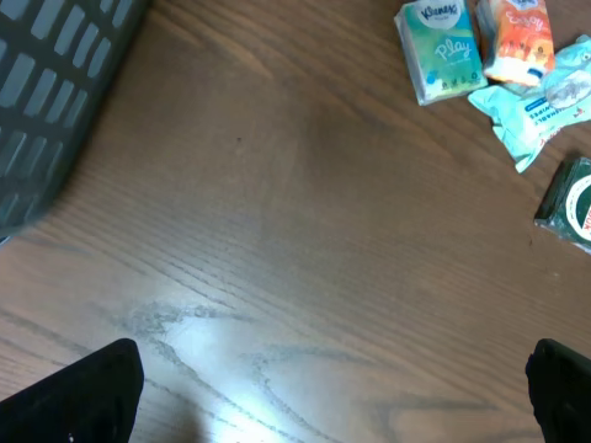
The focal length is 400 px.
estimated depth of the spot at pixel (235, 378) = 324 mm.
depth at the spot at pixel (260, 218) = 320 mm.
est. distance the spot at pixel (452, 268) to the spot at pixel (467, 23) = 193 mm.
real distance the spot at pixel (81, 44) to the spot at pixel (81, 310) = 193 mm.
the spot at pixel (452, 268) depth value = 326 mm.
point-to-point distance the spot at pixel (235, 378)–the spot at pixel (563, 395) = 282 mm.
